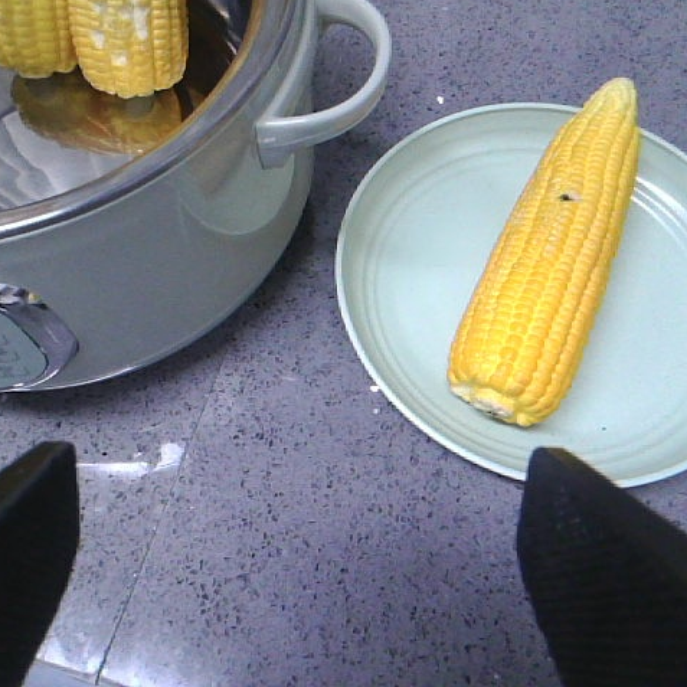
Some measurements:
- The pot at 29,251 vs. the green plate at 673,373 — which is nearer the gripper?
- the pot
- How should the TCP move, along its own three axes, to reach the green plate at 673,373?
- right by 6.5 inches; down by 2.7 inches; forward by 7.4 inches
